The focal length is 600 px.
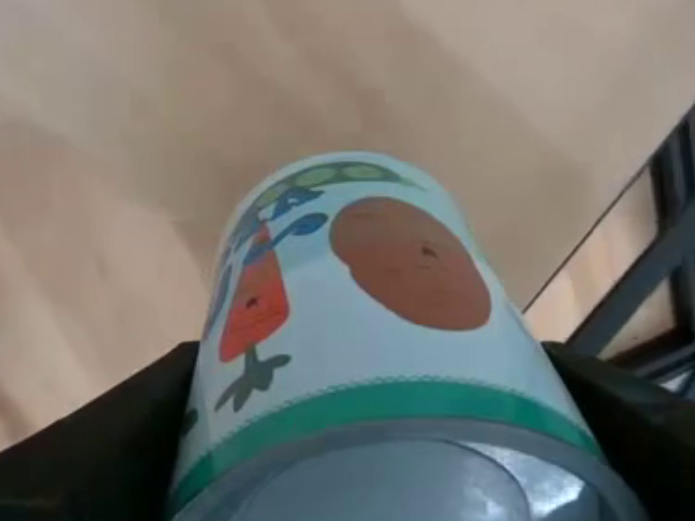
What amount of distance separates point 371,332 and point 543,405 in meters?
0.021

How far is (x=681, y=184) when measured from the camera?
0.350m

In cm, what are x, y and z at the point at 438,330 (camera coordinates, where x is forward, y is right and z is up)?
(7.3, 1.1, -0.9)

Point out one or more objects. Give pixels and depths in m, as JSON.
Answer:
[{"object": "vegetable label", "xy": [371, 303], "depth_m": 0.076}]

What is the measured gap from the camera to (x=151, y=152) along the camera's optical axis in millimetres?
290

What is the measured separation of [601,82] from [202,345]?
0.465 ft

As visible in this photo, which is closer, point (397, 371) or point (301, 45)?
point (397, 371)

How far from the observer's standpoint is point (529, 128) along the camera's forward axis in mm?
174

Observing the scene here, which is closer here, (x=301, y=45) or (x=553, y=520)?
(x=553, y=520)

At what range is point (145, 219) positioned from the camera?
298mm

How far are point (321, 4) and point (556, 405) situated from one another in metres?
0.118

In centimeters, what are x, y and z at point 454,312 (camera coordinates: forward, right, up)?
(7.8, 1.4, -0.7)

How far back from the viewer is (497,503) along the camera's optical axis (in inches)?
3.01

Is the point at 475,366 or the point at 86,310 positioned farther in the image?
the point at 86,310

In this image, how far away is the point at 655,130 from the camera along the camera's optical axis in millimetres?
184

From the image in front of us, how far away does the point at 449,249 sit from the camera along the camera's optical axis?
0.095 metres

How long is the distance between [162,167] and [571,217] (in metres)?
0.195

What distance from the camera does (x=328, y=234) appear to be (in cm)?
9.3
